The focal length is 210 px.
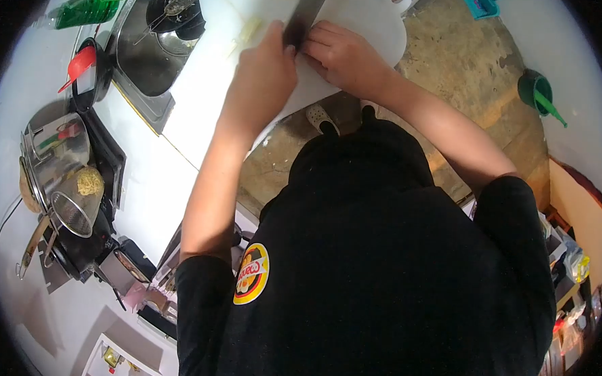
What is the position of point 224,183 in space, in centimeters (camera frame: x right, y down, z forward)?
(-8.3, -0.5, 21.9)

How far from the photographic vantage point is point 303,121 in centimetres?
117.9

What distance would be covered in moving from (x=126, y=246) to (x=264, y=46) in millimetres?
837

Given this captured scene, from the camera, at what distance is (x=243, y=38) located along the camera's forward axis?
0.234 metres

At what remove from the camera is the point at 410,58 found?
0.862 meters

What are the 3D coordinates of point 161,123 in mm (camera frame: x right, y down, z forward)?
(-281, -131, 339)

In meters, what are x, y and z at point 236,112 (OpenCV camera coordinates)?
(-0.063, -0.074, 0.189)

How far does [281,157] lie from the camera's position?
131.4cm

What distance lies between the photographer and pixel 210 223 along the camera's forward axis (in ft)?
0.765

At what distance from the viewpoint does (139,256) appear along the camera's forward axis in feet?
1.981

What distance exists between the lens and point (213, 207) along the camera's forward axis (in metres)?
0.229

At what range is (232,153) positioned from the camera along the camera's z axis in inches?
8.01

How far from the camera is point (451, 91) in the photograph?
2.904 feet
